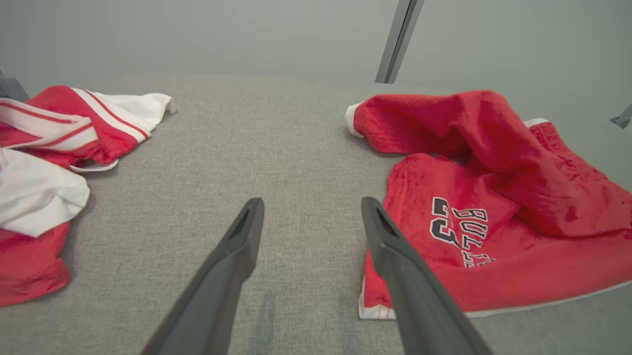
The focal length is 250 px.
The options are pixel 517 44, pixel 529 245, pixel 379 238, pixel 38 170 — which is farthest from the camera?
pixel 517 44

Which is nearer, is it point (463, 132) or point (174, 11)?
point (463, 132)

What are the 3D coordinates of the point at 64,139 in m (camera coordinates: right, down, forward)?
(-0.197, -0.029, 0.185)

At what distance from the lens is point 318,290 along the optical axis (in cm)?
16.6

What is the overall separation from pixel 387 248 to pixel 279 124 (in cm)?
23.3

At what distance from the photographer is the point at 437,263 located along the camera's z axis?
16.6cm

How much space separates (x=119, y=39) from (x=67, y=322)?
0.638 m

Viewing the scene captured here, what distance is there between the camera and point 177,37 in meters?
0.551

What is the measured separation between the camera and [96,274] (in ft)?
0.505

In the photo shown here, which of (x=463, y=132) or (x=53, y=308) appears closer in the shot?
(x=53, y=308)

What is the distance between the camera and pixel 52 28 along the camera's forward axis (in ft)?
1.614

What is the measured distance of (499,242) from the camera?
197 mm

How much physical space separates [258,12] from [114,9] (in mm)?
302

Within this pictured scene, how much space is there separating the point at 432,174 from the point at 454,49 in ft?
2.168

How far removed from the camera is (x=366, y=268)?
16.0 centimetres

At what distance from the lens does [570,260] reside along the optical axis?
18.2cm

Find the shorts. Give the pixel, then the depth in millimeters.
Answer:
(499, 212), 198 millimeters

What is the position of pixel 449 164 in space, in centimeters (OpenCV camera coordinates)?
(11.9, -1.2, 22.1)
